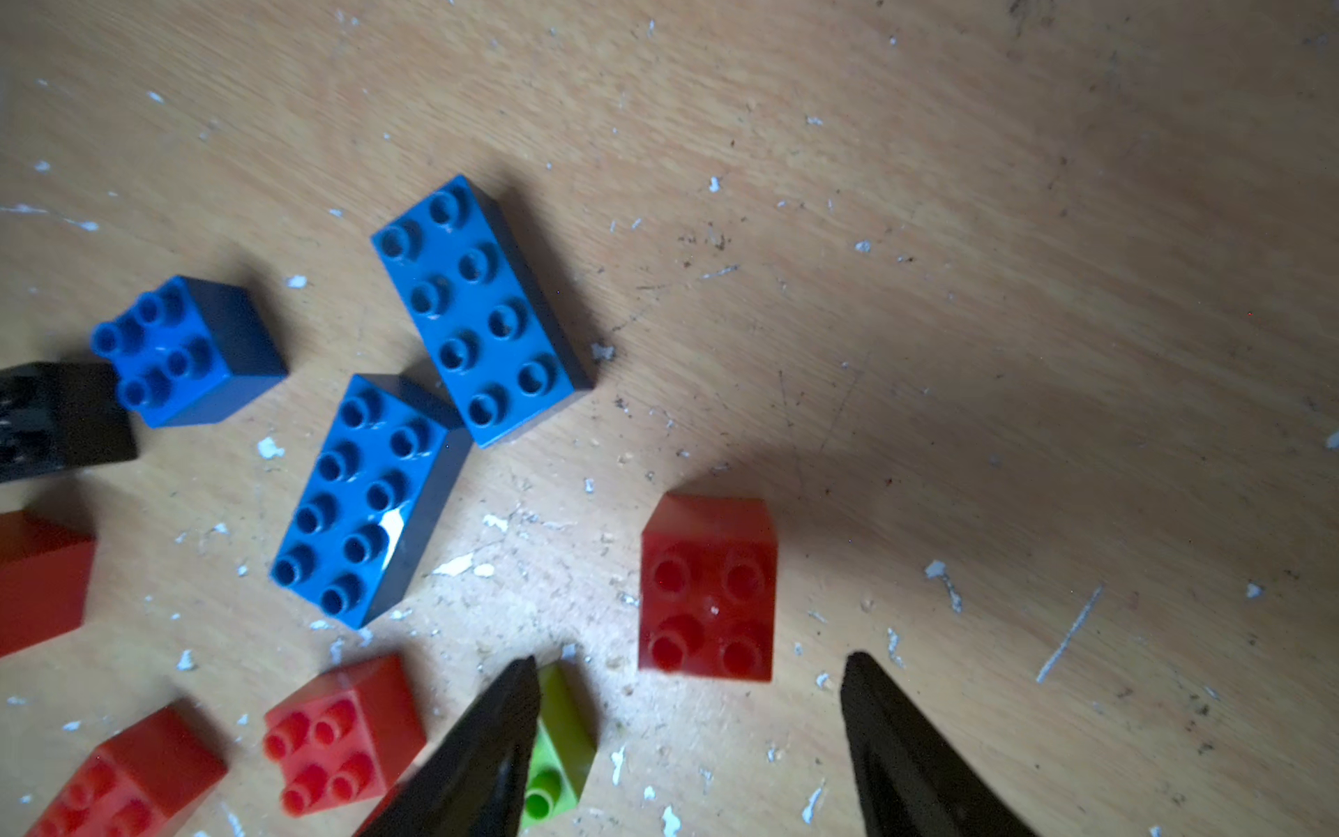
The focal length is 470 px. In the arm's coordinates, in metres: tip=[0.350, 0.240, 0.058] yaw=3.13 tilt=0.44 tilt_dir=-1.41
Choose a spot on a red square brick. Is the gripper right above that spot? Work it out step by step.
Red square brick: pixel (706, 586)
Spot straight below the gripper: (682, 660)
Error right in the picture ≈ 0.006 m
Error up in the picture ≈ 0.015 m
Picture right, in the arm's axes = (cos(yaw), sin(yaw)) = (cos(3.13), sin(3.13)) = (-1.000, 0.012)
Picture up, in the arm's axes = (-sin(yaw), cos(yaw)) = (-0.012, -1.000)
Move = error right × picture right + error up × picture up = 0.006 × (-1.000, 0.012) + 0.015 × (-0.012, -1.000) = (-0.006, -0.015) m
New position = tip + move = (0.350, 0.240) + (-0.006, -0.015) = (0.344, 0.225) m
Length of the move = √((-0.006)² + (-0.015)²) = 0.016 m
Lined up (within 0.02 m)? 0.016 < 0.02, so yes
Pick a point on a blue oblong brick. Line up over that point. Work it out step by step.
Blue oblong brick: pixel (369, 500)
Spot straight below the gripper: (682, 660)
Error right in the picture ≈ -0.088 m
Error up in the picture ≈ 0.027 m
Picture right, in the arm's axes = (cos(yaw), sin(yaw)) = (cos(3.13), sin(3.13)) = (-1.000, 0.012)
Picture up, in the arm's axes = (-sin(yaw), cos(yaw)) = (-0.012, -1.000)
Move = error right × picture right + error up × picture up = -0.088 × (-1.000, 0.012) + 0.027 × (-0.012, -1.000) = (0.088, -0.028) m
New position = tip + move = (0.350, 0.240) + (0.088, -0.028) = (0.438, 0.212) m
Length of the move = √(0.088² + (-0.028)²) = 0.092 m
Lined up already (within 0.02 m)? 0.092 ≥ 0.02, so no
